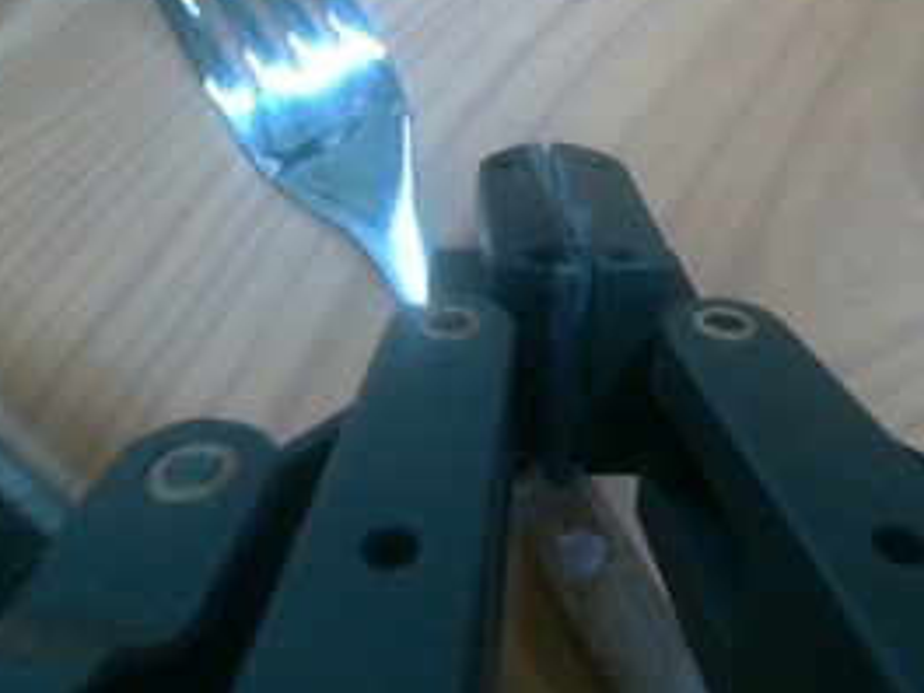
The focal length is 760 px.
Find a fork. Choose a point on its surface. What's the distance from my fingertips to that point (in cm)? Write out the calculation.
Where the fingertips would meet: at (527, 251), depth: about 10.8 cm
Fork: at (281, 57), depth: about 10.8 cm
Ahead = object depth - fingertip depth = 10.8 - 10.8 = 0.0 cm
Right of the fingertips: about -3.5 cm
Down from the fingertips: about -2.8 cm
Distance = sqrt(ahead^2 + right^2 + down^2) = sqrt(0.0^2 + (-3.5)^2 + (-2.8)^2) = 4.5 cm
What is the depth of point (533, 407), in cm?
8.9
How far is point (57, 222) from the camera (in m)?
0.105
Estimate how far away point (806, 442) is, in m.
0.064
